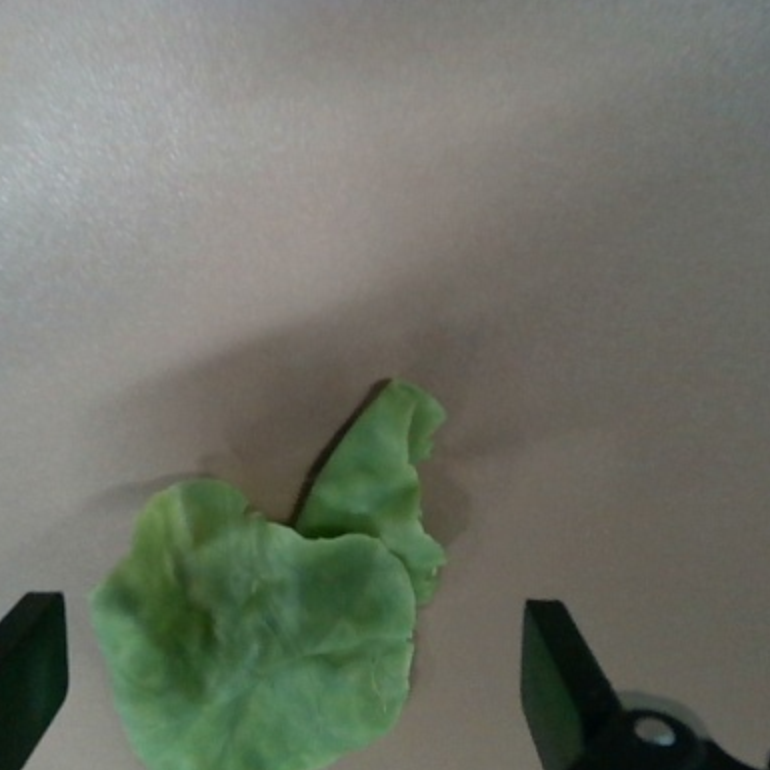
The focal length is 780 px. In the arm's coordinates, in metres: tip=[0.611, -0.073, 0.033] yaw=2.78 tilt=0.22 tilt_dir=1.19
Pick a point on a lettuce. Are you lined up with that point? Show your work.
Lettuce: at (281, 625)
Going straight down, the gripper lands at: (301, 571)
Offset right in the image: about -0.006 m
Offset up in the image: about -0.015 m
Image right, in the arm's axes = (cos(yaw), sin(yaw)) = (cos(2.78), sin(2.78)) = (-0.935, 0.354)
Image up, in the arm's axes = (-sin(yaw), cos(yaw)) = (-0.354, -0.935)
Move = offset right * image right + offset up * image up = -0.006 * (-0.935, 0.354) + (-0.015) * (-0.354, -0.935) = (0.011, 0.012) m
Goal = tip + move = (0.611, -0.073) + (0.011, 0.012) = (0.622, -0.061) m
Length of the move = sqrt(0.011^2 + 0.012^2) = 0.016 m
Lined up (within 0.02 m)? 0.016 < 0.02, so yes
